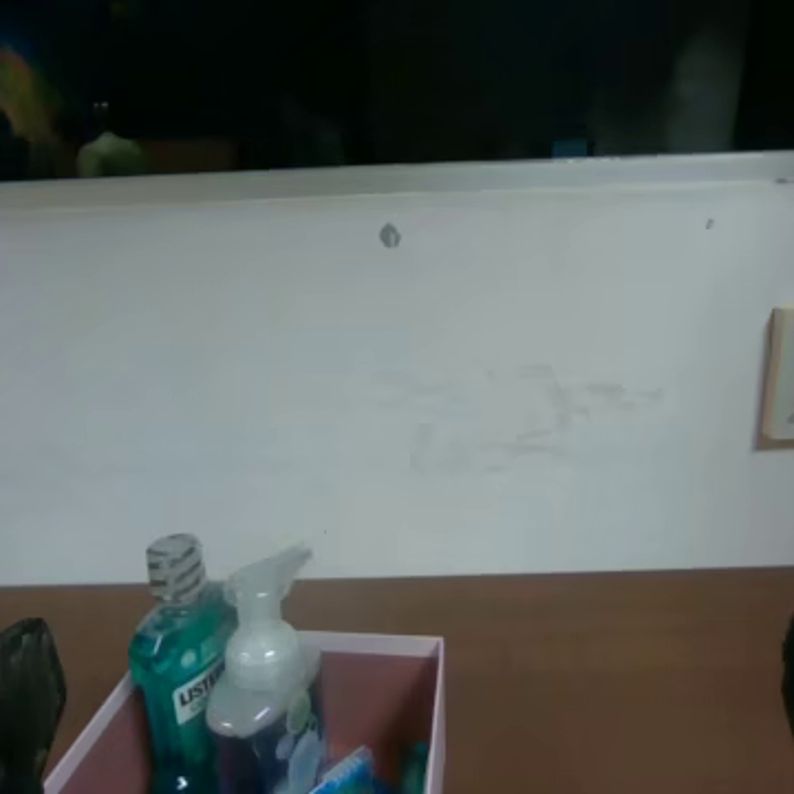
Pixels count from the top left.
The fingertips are 31.3 centimetres off the table.
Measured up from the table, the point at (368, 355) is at 22.5 centimetres.
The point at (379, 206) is 35.9 centimetres above the table.
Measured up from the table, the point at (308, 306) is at 27.3 centimetres.
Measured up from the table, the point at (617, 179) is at 37.6 centimetres.
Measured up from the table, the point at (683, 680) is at 0.0 centimetres.
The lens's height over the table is 37.3 centimetres.
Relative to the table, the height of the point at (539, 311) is 26.2 centimetres.
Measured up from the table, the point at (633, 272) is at 29.4 centimetres.
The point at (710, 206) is 35.0 centimetres above the table.
